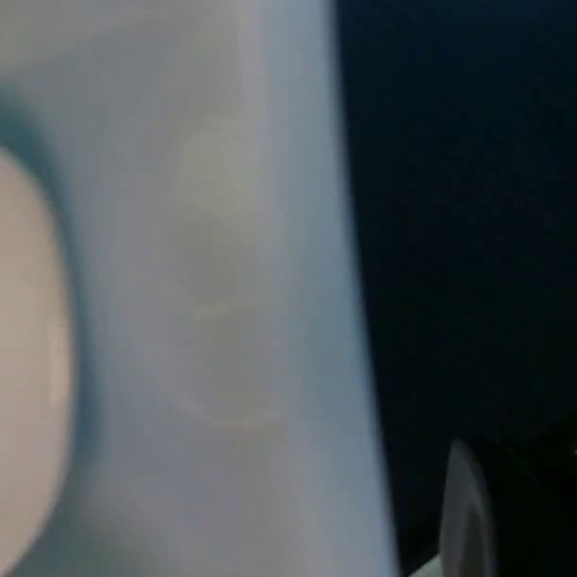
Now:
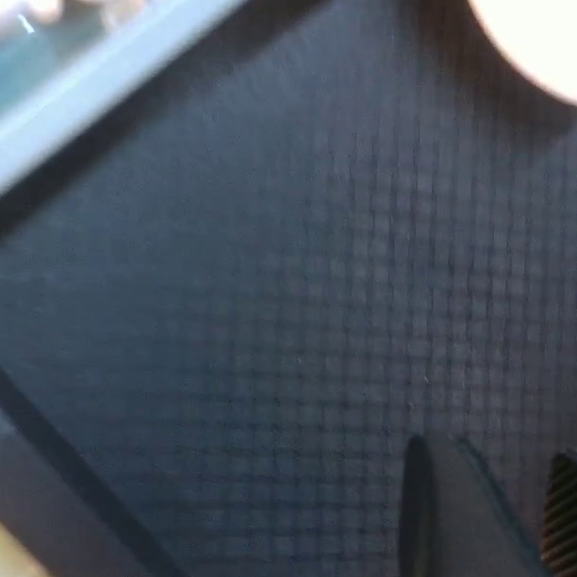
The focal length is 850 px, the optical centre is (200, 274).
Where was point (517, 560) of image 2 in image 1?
on the gripper
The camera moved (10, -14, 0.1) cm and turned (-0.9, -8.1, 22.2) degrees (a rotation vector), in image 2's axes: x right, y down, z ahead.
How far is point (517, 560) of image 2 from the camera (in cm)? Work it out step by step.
Match in image 1: it moves with the camera, so can't triangulate
Estimated depth ≈ 8.6 cm
